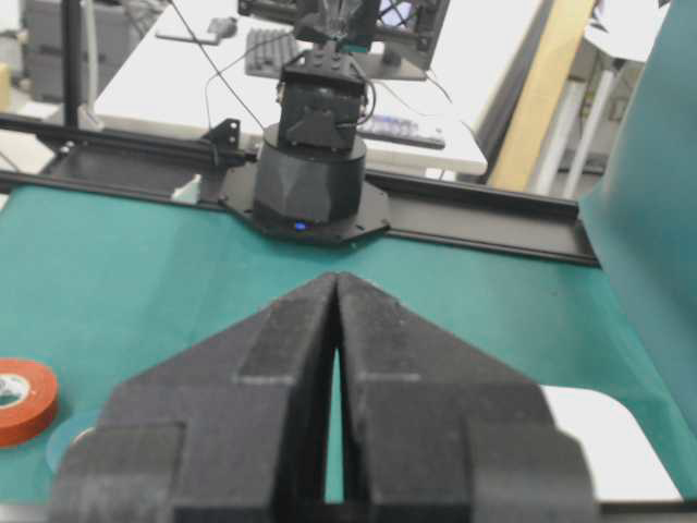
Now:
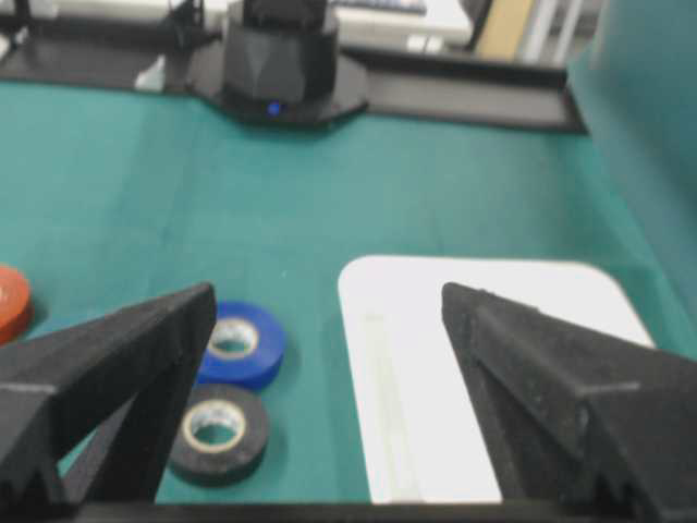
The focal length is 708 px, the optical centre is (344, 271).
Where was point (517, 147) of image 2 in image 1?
[531, 275]
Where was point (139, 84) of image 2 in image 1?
[175, 197]
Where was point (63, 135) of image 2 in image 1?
[100, 240]
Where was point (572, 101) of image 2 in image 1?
[583, 235]
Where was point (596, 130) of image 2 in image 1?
[606, 263]
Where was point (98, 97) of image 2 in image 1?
[135, 207]
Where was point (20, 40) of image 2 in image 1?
[65, 151]
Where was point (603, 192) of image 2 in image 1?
[615, 322]
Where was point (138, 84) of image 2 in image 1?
[174, 197]
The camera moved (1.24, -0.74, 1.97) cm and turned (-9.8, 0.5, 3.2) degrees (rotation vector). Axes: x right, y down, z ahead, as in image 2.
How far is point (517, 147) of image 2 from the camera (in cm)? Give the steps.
Match in image 1: (531, 275)
Lens distortion: small
With the camera's turn undone = (531, 275) rotated by (9.8, -0.5, -3.2) degrees = (524, 143)
Shift in x = 524 - 517 = 7 px, too small to triangulate
Depth by eye ≈ 76.7 cm
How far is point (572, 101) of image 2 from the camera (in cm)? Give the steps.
Match in image 1: (583, 235)
Lens distortion: small
With the camera's turn undone = (583, 235) rotated by (9.8, -0.5, -3.2) degrees = (576, 98)
Shift in x = 576 - 572 = 4 px, too small to triangulate
Depth by eye ≈ 86.4 cm
